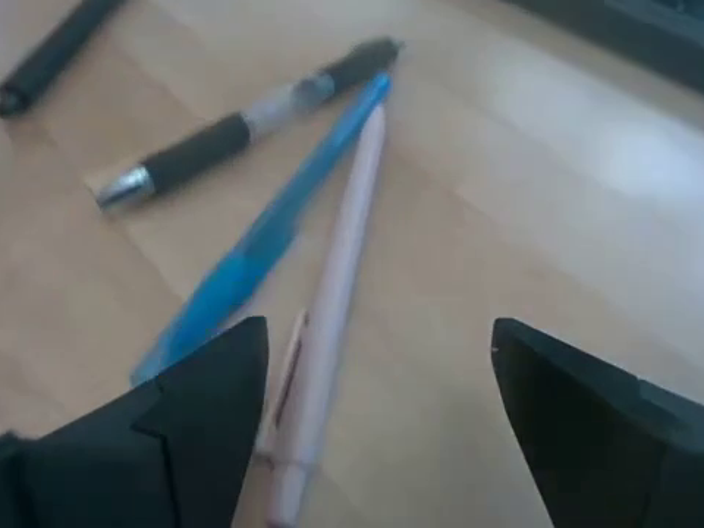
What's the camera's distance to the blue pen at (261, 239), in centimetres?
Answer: ~14.3 cm
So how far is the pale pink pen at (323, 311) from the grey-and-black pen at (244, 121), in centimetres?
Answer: ~7.7 cm
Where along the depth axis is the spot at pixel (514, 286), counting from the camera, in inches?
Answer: ~5.6 in
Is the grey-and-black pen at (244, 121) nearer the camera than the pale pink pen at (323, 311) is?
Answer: no
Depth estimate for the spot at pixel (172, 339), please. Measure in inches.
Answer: ~4.7 in
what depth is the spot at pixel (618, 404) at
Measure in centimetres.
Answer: ~6.9 cm
